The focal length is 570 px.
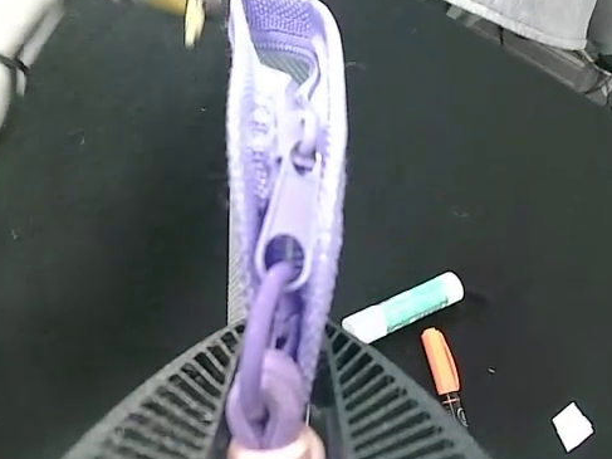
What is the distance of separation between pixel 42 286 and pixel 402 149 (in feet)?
0.85

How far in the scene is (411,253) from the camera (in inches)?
15.24

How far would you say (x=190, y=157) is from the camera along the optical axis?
39.4 centimetres

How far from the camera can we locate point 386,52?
0.46 metres

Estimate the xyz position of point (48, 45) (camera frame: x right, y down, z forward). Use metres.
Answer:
(-0.185, -0.132, 0.418)

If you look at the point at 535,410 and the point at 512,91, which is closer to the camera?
the point at 535,410

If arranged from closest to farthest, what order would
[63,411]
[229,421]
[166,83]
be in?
[229,421] < [63,411] < [166,83]

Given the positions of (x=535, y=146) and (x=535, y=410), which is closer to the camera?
(x=535, y=410)

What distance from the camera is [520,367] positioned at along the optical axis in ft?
1.19

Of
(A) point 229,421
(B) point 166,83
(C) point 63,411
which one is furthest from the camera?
(B) point 166,83

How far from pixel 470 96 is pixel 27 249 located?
34.0cm

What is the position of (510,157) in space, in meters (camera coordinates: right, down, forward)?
(0.157, -0.055, 0.435)

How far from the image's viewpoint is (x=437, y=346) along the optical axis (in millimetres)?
352

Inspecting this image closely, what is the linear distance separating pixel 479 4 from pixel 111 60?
364mm

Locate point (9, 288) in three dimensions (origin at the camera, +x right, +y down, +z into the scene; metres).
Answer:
(-0.173, 0.035, 0.338)

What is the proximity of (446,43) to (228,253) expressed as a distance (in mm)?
264

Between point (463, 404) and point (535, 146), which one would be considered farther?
point (535, 146)

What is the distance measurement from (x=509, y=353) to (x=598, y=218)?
13.6cm

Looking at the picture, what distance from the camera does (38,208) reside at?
0.36 meters

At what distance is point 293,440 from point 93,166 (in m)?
0.32

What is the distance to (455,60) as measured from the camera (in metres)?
0.47

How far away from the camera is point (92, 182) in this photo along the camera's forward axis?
0.38 metres

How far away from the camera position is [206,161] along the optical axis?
15.53 inches
